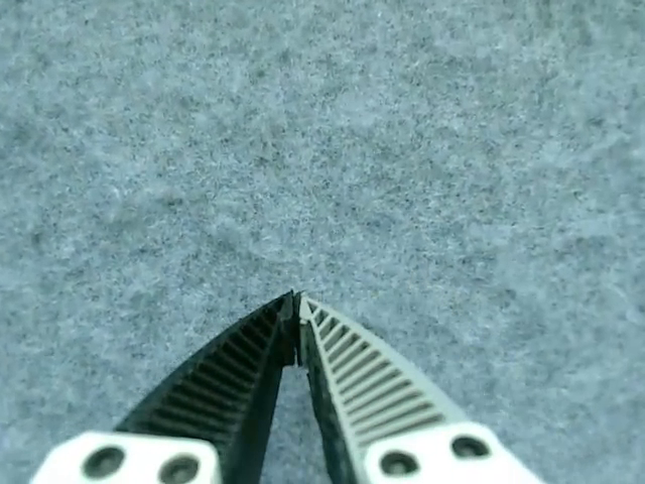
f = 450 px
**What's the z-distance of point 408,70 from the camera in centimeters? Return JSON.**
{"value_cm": 13.5}

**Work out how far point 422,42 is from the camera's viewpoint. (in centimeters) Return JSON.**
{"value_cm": 13.6}

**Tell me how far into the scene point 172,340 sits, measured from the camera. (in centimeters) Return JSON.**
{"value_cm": 13.2}

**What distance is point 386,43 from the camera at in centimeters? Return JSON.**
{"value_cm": 13.6}

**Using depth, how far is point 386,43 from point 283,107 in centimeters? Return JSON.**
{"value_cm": 3.6}

